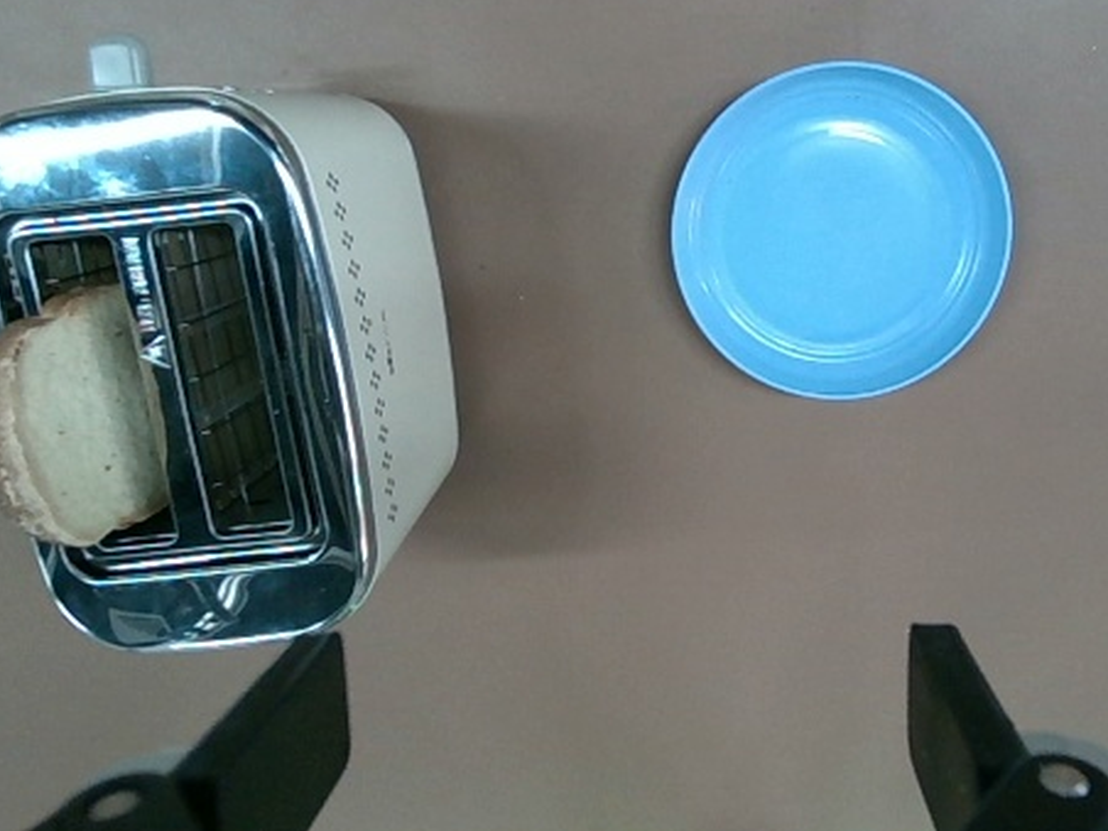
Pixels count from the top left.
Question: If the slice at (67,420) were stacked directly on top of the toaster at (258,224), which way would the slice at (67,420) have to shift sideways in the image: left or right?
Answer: right

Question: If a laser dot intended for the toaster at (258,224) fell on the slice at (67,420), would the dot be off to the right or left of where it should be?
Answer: left

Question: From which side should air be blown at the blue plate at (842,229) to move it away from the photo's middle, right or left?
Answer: left

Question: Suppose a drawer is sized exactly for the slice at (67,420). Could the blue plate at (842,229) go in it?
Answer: no

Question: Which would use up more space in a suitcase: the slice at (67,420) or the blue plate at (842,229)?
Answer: the blue plate

